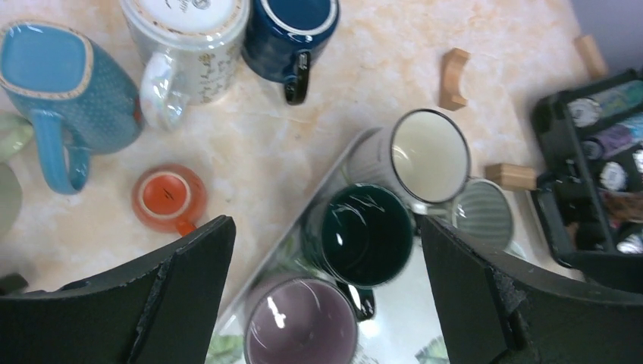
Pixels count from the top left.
Question: A gripper starting at the camera moves straight at a fixed speed. Which of the handle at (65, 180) or the green mug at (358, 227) takes more time to reach?
Answer: the green mug

Question: With depth measured from the camera, does `depth(the handle) < depth(the green mug)` hold?
Answer: yes

Question: To get the orange cup more centred, should the arm rotate the camera a bit right?
Answer: no

Question: If the green mug tows the handle behind it, which way is the pair heading in the image, left or right?
Answer: right

Question: Which side of the handle would I tap, left or right as seen in the image, to move it farther from the green mug?
Answer: right

Question: Within the frame, could more equal-width items be lined up side by side to the right of the orange cup than to its left?
Answer: yes

